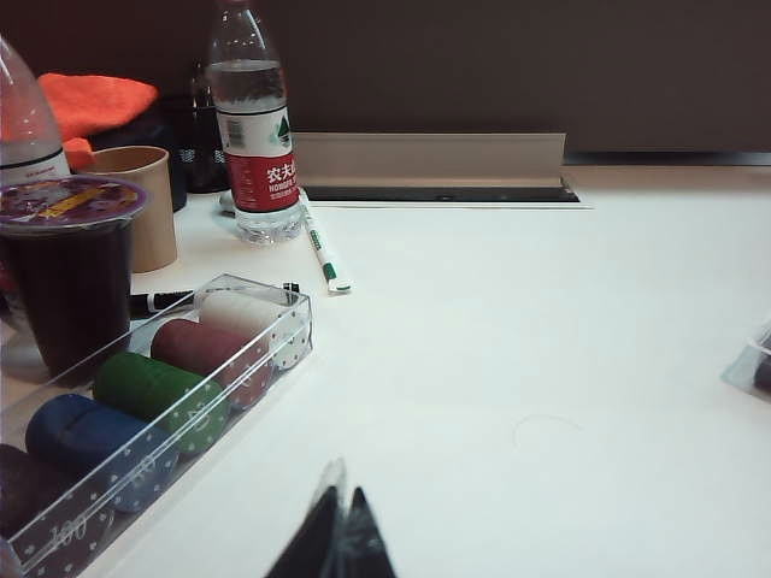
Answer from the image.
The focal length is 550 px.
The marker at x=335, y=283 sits 36.3 centimeters from the gripper's fingertips.
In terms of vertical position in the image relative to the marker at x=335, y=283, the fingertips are further down.
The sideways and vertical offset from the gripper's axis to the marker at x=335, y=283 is 4.4 centimeters left and 13.5 centimeters down.
